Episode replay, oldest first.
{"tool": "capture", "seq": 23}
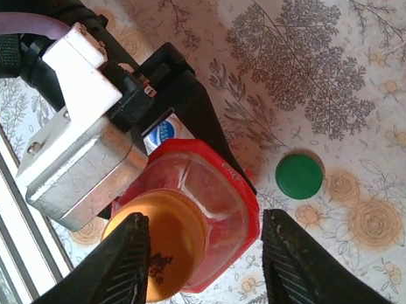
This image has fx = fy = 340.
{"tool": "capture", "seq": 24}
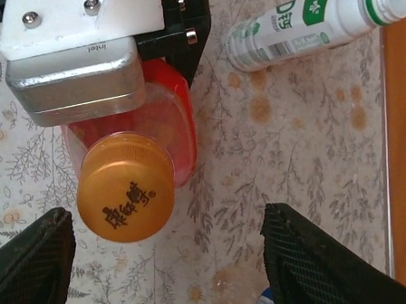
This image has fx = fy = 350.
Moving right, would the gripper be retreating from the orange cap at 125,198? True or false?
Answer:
True.
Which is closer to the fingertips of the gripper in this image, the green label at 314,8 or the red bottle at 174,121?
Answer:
The red bottle.
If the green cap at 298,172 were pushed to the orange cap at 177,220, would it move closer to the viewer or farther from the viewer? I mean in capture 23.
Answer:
Closer.
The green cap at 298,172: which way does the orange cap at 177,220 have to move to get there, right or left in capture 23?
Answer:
Right.
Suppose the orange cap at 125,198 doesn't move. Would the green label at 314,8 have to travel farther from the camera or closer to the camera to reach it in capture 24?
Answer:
Closer.
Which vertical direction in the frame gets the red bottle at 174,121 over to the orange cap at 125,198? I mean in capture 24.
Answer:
Down.
